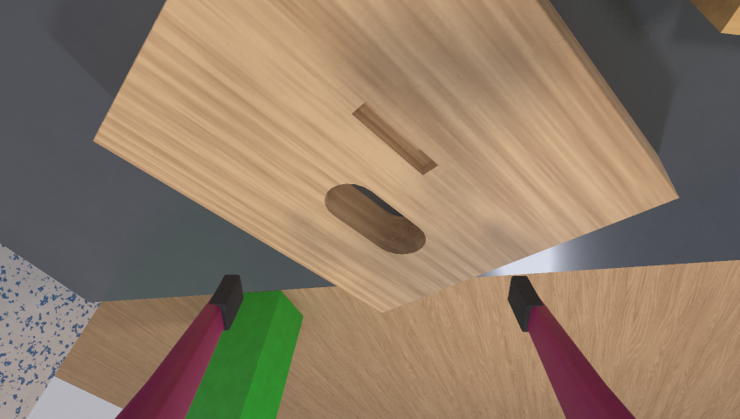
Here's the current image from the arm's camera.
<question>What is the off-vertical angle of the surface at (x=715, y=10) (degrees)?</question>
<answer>0</answer>
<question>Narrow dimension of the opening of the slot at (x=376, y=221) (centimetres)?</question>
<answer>3</answer>
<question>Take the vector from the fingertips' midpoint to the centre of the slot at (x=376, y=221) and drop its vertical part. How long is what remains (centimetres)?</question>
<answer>5</answer>
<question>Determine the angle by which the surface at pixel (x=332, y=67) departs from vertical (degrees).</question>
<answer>90</answer>
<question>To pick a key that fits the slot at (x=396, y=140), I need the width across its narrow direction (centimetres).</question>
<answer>1</answer>
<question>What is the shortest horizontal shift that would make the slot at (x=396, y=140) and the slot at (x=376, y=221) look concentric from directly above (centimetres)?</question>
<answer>6</answer>
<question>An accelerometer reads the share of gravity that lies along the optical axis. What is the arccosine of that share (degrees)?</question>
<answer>48</answer>
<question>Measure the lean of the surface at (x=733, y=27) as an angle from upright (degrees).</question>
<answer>90</answer>
